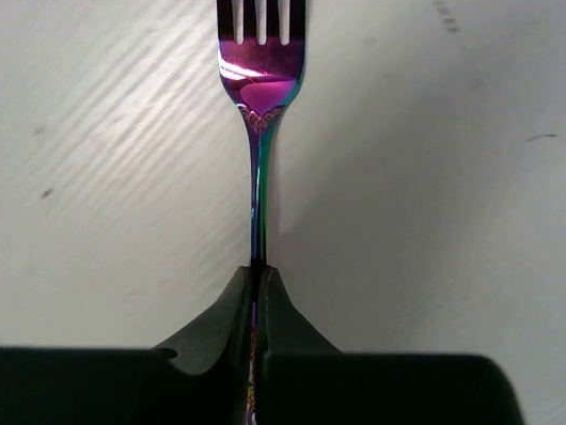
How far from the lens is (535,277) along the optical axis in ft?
0.500

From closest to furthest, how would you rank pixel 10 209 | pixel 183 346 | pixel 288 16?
1. pixel 183 346
2. pixel 288 16
3. pixel 10 209

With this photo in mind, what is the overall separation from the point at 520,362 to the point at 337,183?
0.105m

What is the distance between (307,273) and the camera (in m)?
0.152

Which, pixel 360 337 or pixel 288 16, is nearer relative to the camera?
pixel 288 16

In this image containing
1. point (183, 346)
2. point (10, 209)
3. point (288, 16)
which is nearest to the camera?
point (183, 346)

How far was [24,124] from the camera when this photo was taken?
0.454 ft

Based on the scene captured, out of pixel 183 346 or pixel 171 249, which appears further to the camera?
pixel 171 249

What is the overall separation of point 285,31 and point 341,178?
49 millimetres

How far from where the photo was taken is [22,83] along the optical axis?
13.4cm

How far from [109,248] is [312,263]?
0.074 meters

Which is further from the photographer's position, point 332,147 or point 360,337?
point 360,337

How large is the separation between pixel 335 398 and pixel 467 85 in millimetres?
128

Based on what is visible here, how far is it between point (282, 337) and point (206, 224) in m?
0.072

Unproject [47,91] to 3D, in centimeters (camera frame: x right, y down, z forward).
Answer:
(-7.6, -3.9, 13.5)

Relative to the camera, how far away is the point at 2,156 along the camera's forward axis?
0.141m

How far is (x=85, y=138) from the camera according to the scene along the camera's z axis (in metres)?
0.139

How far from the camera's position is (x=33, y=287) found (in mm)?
156

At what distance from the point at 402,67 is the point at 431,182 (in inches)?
1.52

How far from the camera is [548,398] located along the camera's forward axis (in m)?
0.168

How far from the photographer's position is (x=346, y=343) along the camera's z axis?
0.161 meters

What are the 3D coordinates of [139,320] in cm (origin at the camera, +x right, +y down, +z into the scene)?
(-5.6, 4.2, 15.9)

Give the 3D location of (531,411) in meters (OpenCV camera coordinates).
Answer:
(0.103, 0.083, 0.170)
